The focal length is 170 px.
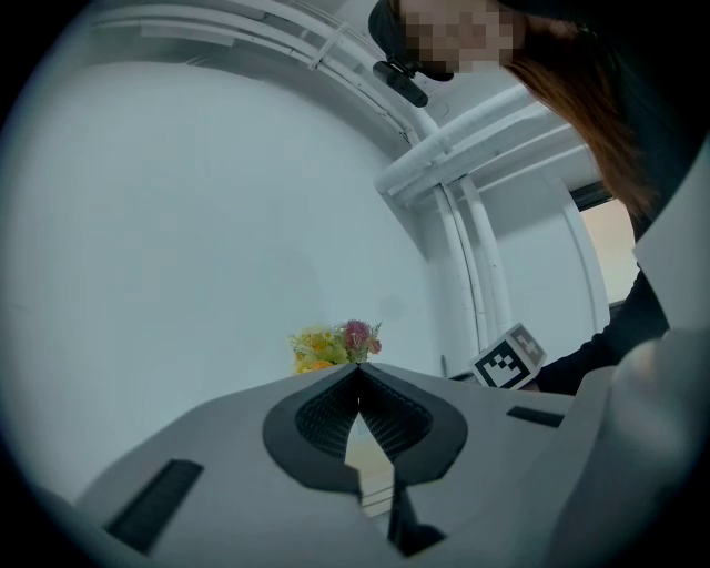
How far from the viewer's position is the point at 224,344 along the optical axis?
38.5 cm

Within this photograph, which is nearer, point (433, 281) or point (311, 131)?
point (311, 131)

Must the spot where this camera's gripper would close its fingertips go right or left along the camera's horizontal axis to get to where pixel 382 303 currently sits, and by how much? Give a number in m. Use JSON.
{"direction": "right", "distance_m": 0.125}

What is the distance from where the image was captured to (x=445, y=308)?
1.176m

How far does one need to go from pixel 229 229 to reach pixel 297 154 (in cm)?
54.7

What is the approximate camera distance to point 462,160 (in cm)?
80.5

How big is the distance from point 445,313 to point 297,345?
1151mm

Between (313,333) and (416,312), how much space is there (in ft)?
2.688

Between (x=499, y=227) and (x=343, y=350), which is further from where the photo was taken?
(x=499, y=227)

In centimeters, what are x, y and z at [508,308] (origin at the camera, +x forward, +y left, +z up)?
(67.2, -77.6, -12.7)

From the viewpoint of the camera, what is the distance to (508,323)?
2.156 ft

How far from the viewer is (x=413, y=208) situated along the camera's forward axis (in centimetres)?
137.0

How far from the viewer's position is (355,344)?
1.263 ft

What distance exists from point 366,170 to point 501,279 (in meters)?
1.097

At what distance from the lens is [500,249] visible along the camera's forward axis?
3.002ft

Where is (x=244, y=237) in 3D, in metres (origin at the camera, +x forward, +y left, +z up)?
(0.486, 0.369, 0.154)

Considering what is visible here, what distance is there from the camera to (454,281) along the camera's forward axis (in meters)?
1.161

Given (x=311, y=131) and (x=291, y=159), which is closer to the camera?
(x=291, y=159)

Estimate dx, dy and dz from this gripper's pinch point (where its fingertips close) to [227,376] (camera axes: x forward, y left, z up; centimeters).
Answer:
(25.5, 36.5, -20.6)

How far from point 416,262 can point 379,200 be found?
1.662ft

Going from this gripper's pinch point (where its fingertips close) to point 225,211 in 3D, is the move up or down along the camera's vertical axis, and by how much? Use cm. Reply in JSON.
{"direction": "up", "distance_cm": 29.9}

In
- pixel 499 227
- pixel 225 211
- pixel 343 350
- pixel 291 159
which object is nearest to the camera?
pixel 343 350

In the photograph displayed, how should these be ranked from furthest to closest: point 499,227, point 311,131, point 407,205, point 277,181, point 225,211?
point 407,205 → point 499,227 → point 311,131 → point 277,181 → point 225,211

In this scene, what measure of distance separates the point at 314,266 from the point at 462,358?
1168mm

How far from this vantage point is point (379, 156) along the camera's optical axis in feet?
4.118

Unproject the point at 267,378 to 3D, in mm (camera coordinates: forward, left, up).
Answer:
(434, 266, -288)

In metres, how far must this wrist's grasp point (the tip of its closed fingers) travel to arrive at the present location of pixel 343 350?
0.266
